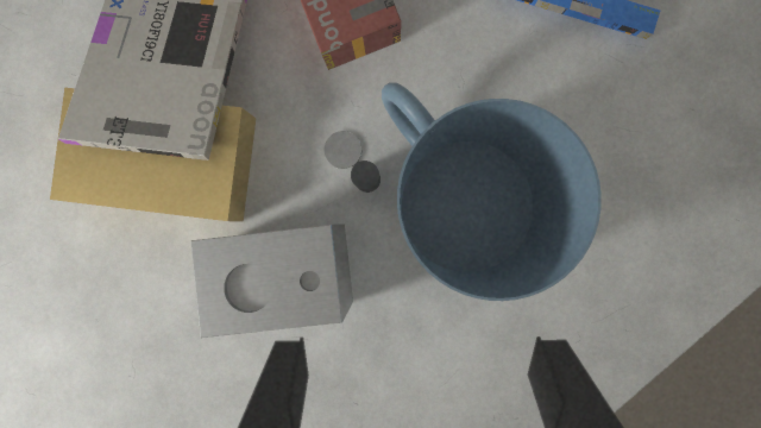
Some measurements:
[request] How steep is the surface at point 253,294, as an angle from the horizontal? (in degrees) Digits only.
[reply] 0
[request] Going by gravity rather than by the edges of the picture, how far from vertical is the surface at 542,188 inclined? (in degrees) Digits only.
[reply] 2
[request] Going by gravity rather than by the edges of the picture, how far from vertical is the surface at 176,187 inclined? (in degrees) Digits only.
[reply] 90
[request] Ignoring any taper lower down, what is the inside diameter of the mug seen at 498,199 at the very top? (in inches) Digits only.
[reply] 4
